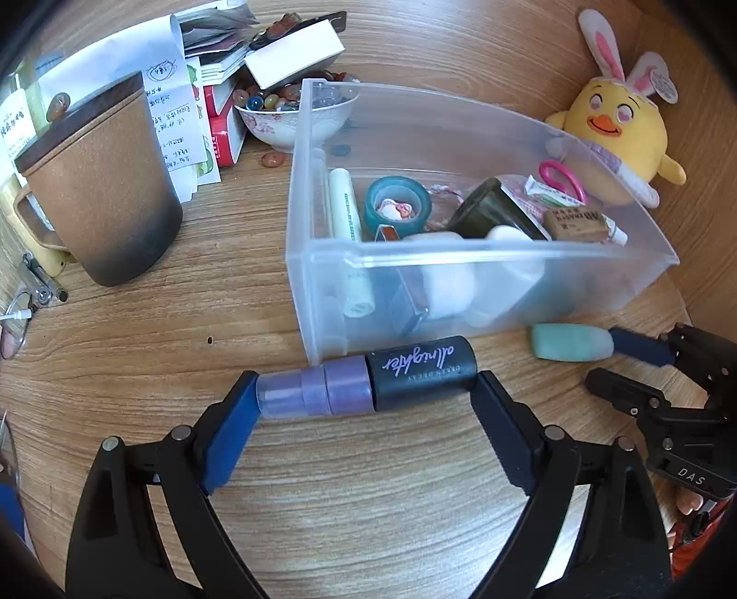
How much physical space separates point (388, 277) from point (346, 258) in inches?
0.60

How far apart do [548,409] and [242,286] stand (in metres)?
0.180

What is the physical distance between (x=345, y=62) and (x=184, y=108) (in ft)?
0.554

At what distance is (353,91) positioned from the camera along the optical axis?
15.3 centimetres

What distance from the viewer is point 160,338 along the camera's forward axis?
0.393 ft

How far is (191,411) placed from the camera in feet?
0.340

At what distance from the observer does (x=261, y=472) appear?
9.6 centimetres

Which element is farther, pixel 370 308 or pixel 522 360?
pixel 522 360

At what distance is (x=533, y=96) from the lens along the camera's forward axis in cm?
25.7

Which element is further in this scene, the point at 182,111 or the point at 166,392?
the point at 182,111

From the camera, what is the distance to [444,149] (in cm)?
20.1

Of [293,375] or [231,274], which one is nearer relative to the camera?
[293,375]

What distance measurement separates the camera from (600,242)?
0.408 feet

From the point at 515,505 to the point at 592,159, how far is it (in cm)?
27.7

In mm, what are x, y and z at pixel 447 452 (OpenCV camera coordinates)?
(35, 68, 109)

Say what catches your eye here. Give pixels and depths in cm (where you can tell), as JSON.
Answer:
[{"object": "wooden desk", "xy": [369, 498], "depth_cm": 9.5}, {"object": "clear plastic bin", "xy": [461, 277]}, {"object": "purple-and-black bottle", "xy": [366, 387], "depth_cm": 10.0}]

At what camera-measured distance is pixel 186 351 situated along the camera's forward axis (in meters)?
0.119

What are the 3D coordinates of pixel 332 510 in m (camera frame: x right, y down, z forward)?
(-0.015, 0.085, 0.091)
